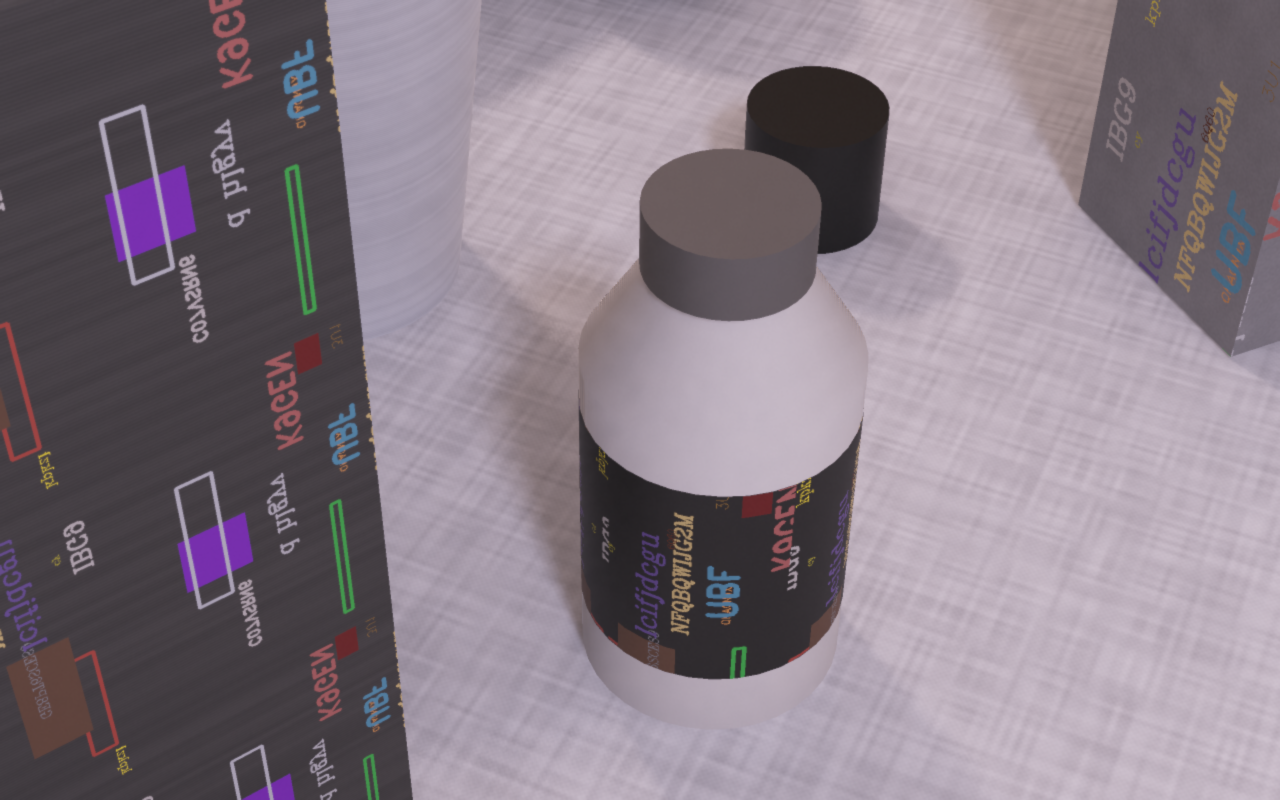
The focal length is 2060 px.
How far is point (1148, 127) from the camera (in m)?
0.48
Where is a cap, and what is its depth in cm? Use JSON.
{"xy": [826, 142], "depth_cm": 47.9}
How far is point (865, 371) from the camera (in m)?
0.36
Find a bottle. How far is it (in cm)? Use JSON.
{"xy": [718, 449], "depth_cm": 34.3}
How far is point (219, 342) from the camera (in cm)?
27.8
